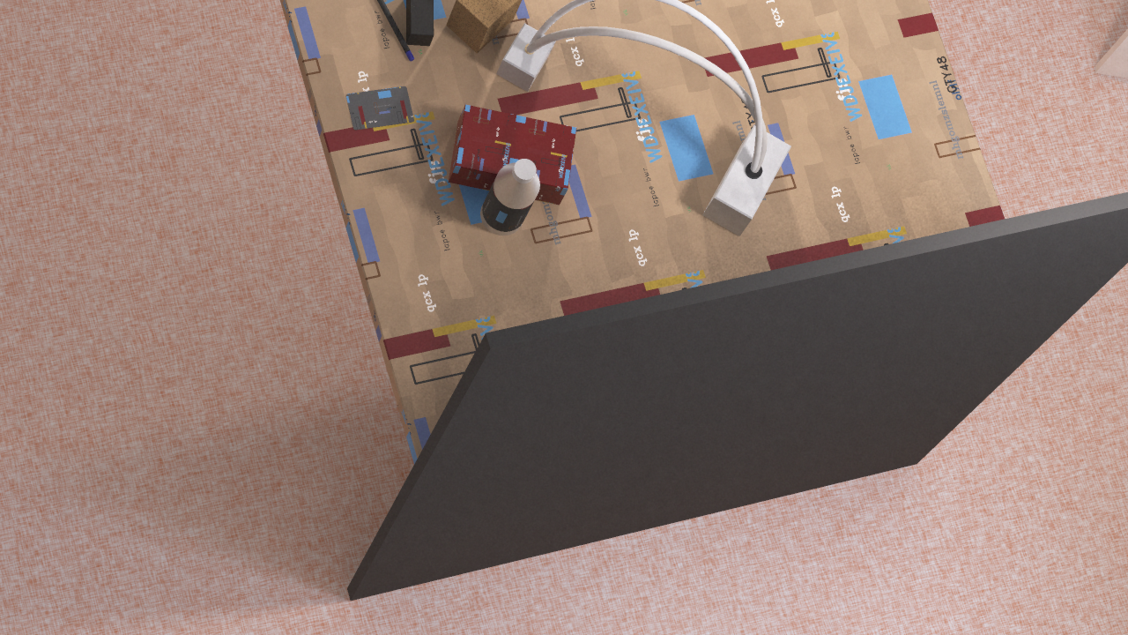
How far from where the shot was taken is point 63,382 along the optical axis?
473.6 cm

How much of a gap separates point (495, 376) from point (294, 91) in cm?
133.3

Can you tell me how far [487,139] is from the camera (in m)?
4.257

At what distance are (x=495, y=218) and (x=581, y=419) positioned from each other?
12.95 inches

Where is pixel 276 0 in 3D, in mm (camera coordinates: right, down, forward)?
(-460, -506, 5020)

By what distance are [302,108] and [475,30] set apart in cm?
71.5

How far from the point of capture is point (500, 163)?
424.9 centimetres

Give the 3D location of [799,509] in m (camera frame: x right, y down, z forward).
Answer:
(0.368, 0.300, 4.909)

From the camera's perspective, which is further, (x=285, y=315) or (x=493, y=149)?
(x=285, y=315)

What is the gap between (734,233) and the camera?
4349 mm

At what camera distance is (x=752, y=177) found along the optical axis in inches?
169.47

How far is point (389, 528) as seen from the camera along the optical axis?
4.350 metres

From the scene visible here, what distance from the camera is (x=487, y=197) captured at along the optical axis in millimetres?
4232

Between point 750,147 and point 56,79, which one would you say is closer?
point 750,147

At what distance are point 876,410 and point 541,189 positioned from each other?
0.629 meters

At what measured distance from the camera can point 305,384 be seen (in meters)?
4.813

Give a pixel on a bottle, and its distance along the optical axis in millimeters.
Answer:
(510, 197), 4167 millimeters
